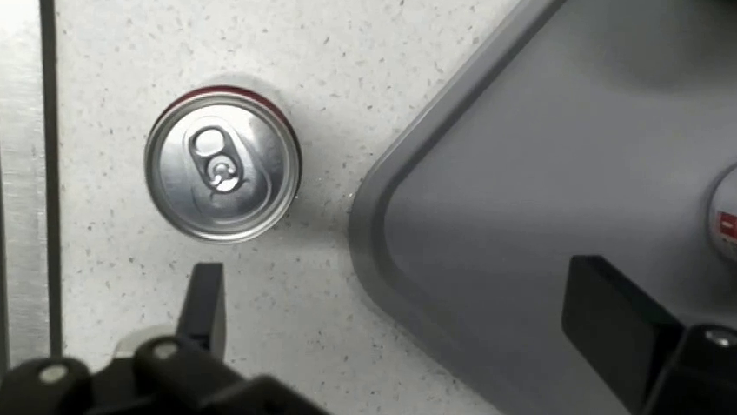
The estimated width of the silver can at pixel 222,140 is 2.1 in.
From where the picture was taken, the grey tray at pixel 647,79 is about 12.6 in away.
